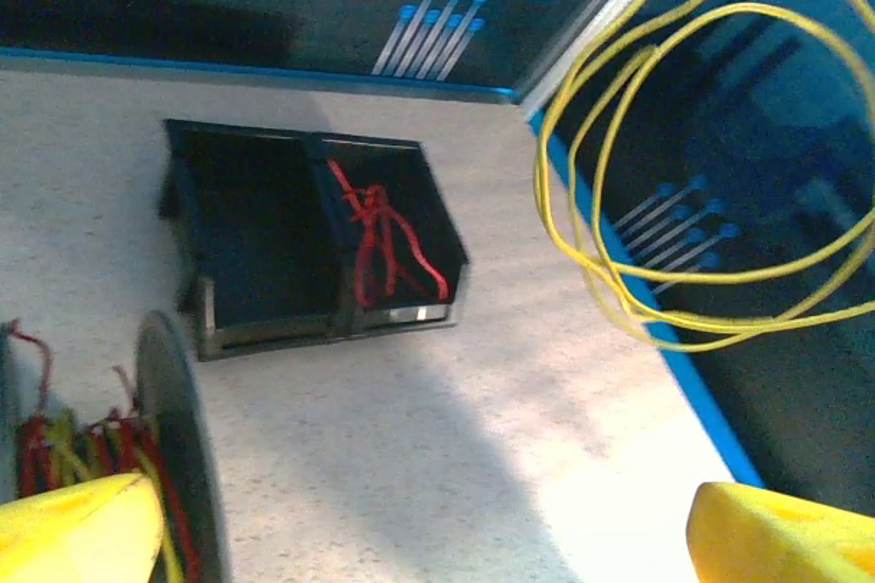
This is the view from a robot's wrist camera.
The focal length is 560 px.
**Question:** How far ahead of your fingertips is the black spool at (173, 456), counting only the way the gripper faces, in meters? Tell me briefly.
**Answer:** It's 0.118 m.

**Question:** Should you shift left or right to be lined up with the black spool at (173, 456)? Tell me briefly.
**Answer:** Left, judging by the image.

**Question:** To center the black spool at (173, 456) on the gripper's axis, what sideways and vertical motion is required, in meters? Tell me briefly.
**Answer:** It's 0.109 m to the left and 0.098 m down.

